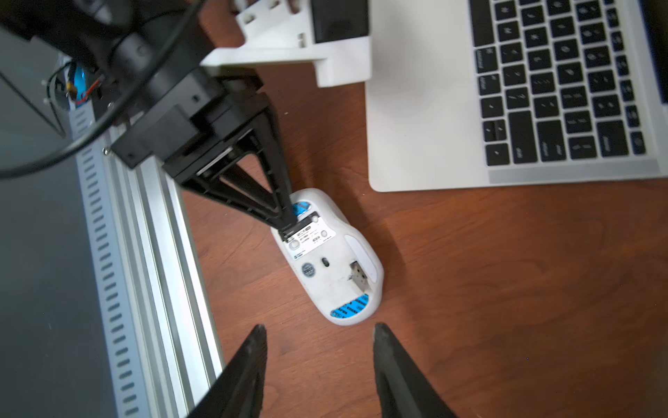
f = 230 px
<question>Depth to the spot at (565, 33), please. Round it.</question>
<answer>about 19 cm</answer>
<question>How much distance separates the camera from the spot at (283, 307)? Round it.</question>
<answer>about 22 cm</answer>
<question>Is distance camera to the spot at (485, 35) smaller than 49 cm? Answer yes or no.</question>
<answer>yes</answer>
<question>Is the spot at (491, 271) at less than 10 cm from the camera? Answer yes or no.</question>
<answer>no</answer>
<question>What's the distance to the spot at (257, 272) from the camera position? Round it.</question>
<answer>about 23 cm</answer>
